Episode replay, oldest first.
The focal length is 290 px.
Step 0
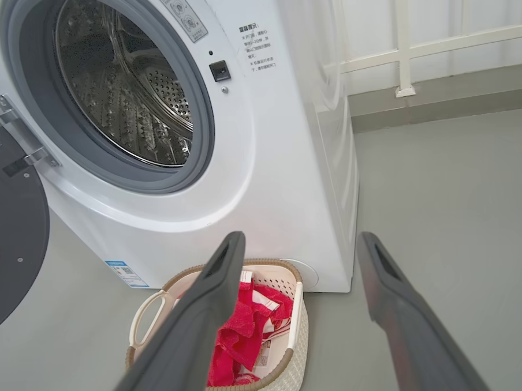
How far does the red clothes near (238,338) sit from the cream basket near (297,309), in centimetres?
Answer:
The distance is about 14.1 centimeters.
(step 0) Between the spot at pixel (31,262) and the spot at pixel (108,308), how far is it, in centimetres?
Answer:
My estimate is 32.0 centimeters.
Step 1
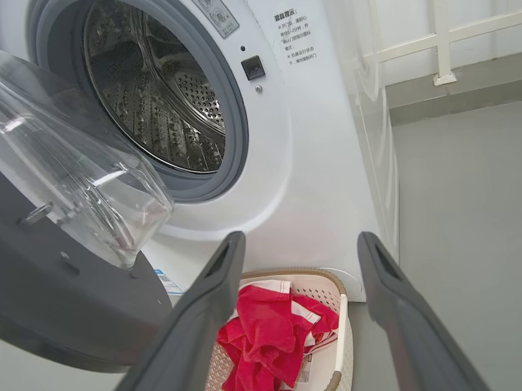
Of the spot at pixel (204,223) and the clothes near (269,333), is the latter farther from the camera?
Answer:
No.
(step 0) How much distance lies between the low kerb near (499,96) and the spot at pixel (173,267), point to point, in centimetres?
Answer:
About 115.6 centimeters.
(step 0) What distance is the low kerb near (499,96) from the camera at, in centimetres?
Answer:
It's about 87.2 centimeters away.
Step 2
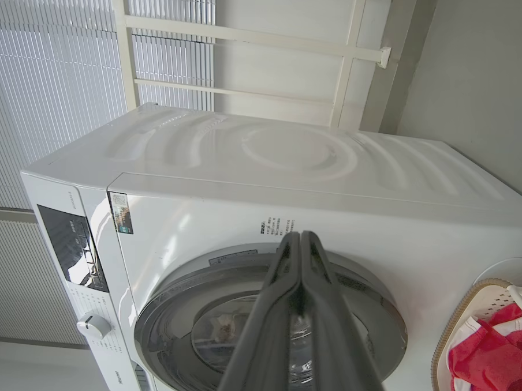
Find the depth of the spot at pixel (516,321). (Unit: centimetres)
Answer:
It's 38.4 centimeters away.
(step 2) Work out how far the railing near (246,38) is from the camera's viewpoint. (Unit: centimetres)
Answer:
That's 104.6 centimeters.
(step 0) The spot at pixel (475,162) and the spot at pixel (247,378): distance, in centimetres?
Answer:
Estimated: 80.3 centimeters.
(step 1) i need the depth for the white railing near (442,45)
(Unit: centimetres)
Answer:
The depth is 86.7 centimeters.
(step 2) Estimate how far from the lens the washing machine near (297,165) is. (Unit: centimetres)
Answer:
49.8 centimeters, roughly.
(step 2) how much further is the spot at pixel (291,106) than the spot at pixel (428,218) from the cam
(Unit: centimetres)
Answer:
I'd say 82.2 centimeters.
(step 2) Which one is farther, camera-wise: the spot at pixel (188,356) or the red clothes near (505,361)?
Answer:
The farther one is the spot at pixel (188,356).
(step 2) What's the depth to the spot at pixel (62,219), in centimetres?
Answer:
About 44.4 centimeters.
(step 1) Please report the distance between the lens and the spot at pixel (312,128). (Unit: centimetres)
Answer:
Looks like 32.3 centimeters.
